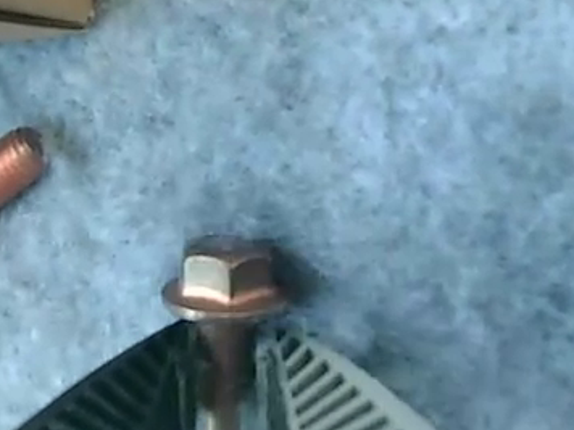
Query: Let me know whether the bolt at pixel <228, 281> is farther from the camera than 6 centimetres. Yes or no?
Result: Yes
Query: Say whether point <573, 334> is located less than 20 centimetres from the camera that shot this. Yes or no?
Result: Yes
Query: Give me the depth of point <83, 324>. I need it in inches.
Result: 5.3 inches or so.
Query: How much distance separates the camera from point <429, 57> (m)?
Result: Depth: 0.107 metres.
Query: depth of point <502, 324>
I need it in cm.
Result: The depth is 11.2 centimetres.
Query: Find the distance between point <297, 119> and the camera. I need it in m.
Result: Roughly 0.115 metres from the viewpoint.
